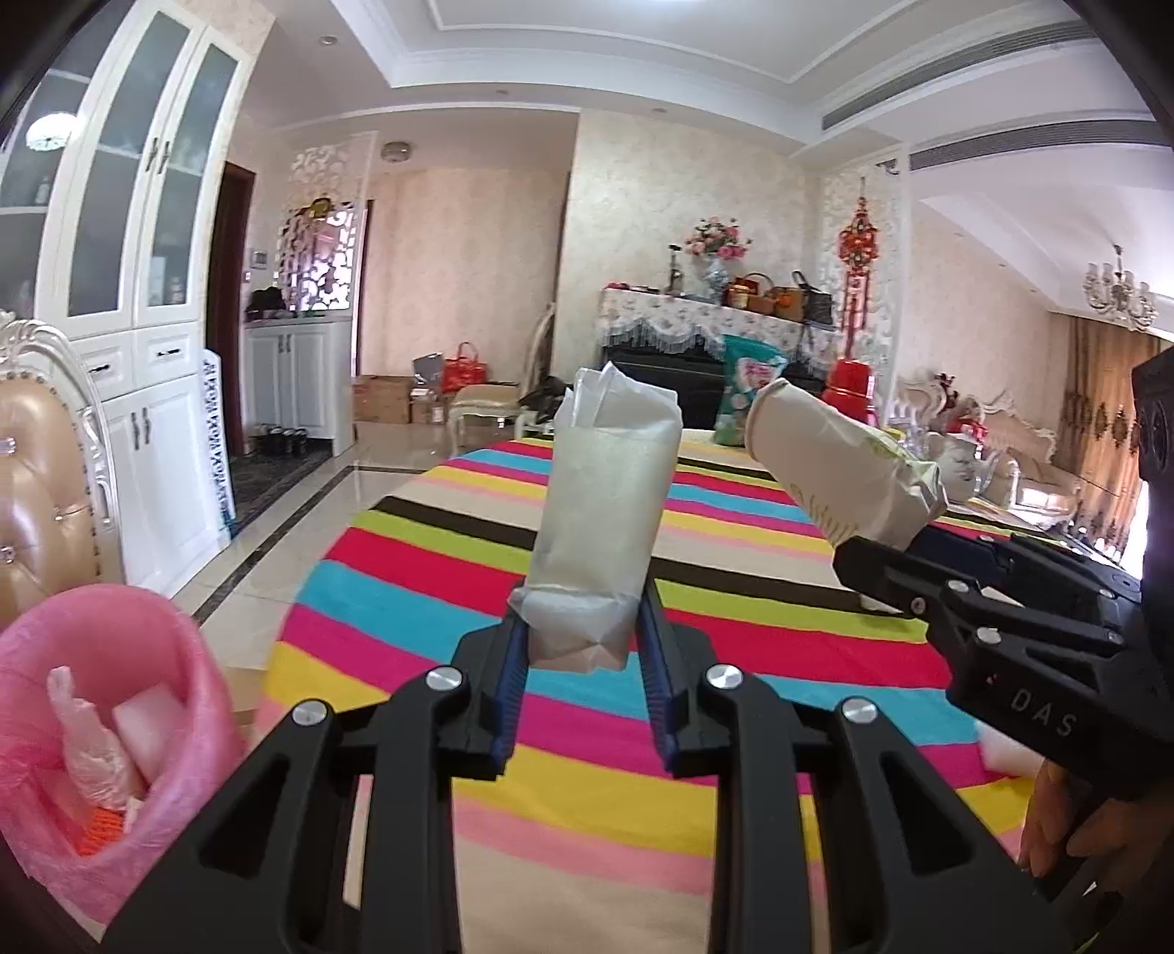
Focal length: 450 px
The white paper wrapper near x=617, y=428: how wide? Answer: 3 cm
